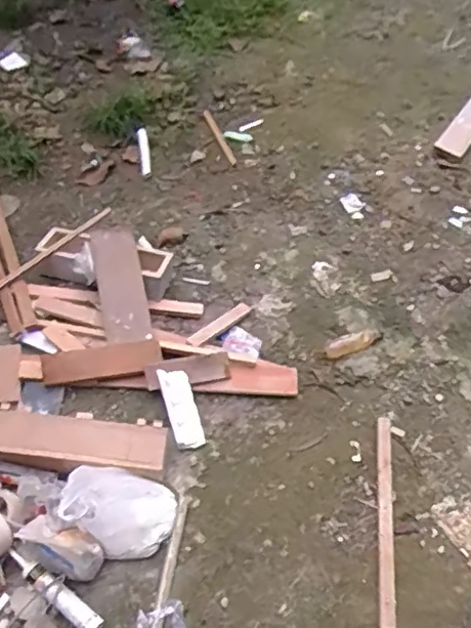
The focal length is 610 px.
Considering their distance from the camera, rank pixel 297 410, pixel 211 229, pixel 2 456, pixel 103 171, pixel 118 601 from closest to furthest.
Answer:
1. pixel 118 601
2. pixel 2 456
3. pixel 297 410
4. pixel 211 229
5. pixel 103 171

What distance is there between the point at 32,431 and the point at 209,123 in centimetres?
156.8

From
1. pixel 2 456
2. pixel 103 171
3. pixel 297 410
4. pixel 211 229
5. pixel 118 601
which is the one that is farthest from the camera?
pixel 103 171

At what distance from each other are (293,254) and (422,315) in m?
0.47

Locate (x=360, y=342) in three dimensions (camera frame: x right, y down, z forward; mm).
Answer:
(377, 94, 1890)

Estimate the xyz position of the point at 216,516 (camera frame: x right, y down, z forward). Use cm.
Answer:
(-4.8, 52.7, 152.0)

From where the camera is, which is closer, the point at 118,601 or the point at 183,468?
the point at 118,601

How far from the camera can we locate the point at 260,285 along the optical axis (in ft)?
6.78

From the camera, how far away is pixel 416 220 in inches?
89.23

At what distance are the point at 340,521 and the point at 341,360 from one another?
516 mm

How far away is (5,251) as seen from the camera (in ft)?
7.40

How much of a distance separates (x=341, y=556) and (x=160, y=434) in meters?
0.56

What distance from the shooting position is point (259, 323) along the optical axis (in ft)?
6.46

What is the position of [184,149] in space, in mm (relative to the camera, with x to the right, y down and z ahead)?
(-210, -646, 2545)

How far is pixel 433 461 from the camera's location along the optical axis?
1683 mm

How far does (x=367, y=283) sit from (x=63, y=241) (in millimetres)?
1006

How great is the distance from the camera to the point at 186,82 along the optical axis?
2790 millimetres

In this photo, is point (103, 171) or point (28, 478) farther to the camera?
point (103, 171)

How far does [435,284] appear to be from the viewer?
6.753 ft

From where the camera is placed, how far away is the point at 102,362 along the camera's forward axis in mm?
1775

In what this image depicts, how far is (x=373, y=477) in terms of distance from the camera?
1.65m

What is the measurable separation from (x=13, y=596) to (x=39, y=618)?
81 millimetres

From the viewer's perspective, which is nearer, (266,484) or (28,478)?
(28,478)
